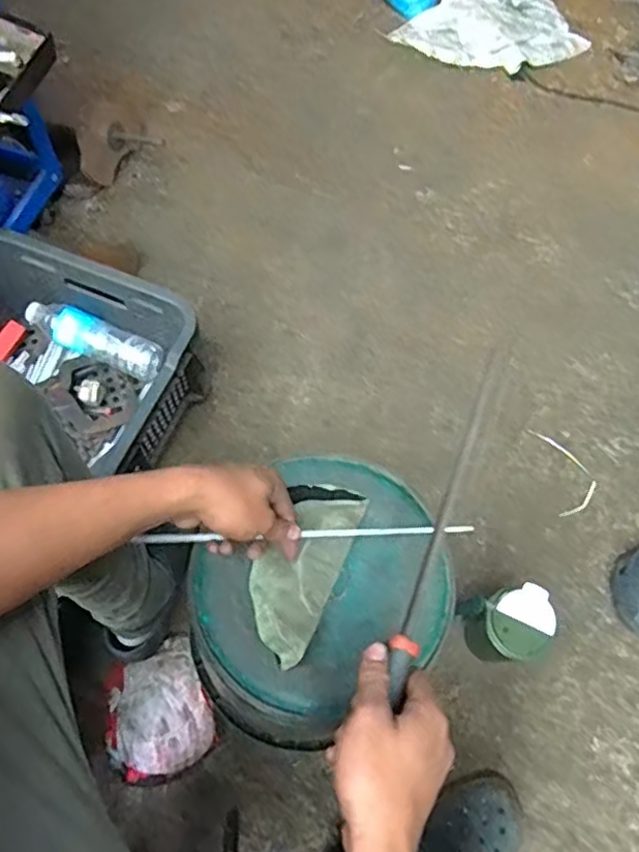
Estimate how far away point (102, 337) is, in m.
0.933
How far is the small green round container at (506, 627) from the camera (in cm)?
83.2
